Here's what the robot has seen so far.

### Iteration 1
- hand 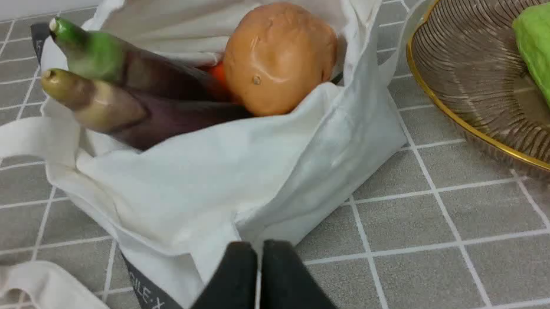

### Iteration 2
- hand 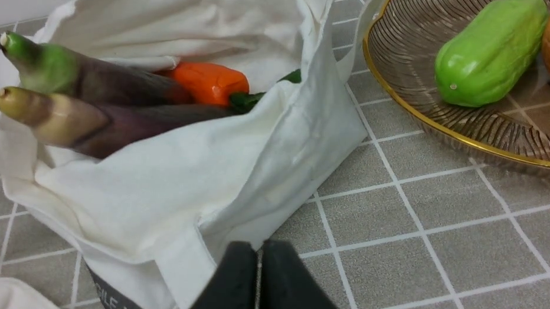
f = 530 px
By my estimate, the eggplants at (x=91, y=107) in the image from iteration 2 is 25 centimetres from the camera.
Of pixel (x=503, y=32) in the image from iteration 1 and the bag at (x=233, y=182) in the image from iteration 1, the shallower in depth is the bag at (x=233, y=182) in the image from iteration 1.
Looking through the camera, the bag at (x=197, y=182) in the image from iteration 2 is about 26 centimetres away.
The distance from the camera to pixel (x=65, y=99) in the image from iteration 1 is 23 centimetres.
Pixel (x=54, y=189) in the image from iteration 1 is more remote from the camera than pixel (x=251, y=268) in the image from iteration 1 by 26 centimetres.
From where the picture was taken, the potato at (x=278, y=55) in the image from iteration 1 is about 29 centimetres away.
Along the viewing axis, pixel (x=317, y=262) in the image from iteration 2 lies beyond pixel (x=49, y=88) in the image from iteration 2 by 4 centimetres.
